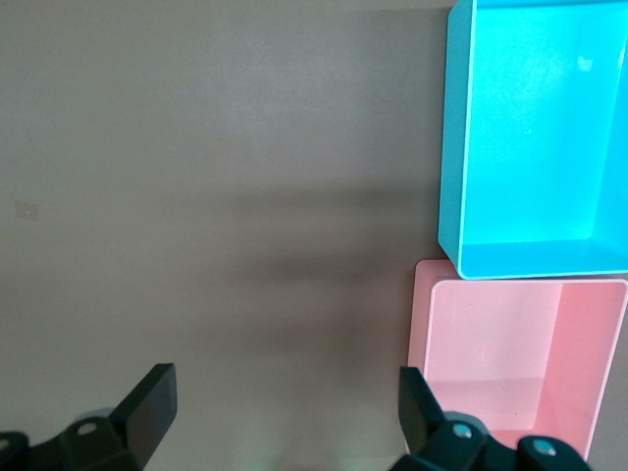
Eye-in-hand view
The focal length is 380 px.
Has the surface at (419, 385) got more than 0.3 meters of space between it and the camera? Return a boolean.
false

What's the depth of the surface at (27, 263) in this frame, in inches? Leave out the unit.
20.9

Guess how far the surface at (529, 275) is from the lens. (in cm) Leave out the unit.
44.0

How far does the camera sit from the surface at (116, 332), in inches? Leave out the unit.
22.1

